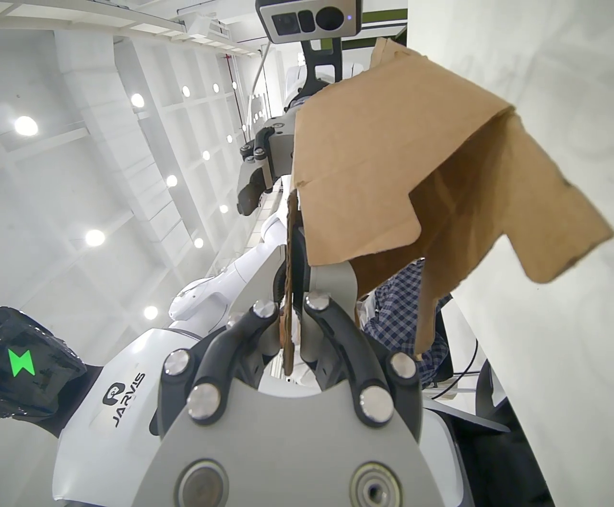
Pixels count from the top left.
Relative to the camera, the counter located at (528, 120) sits at a depth of 0.19 m.
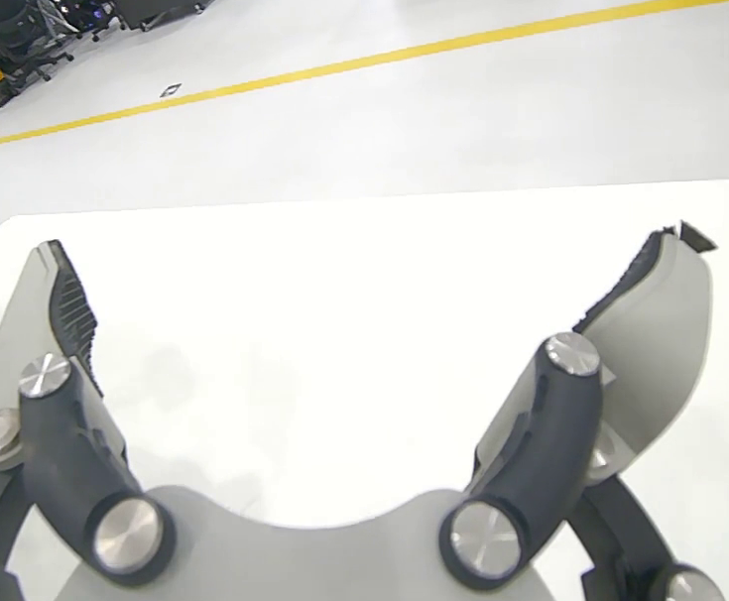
Relative to the camera, the surface at (463, 259) sits at a depth of 0.40 m.
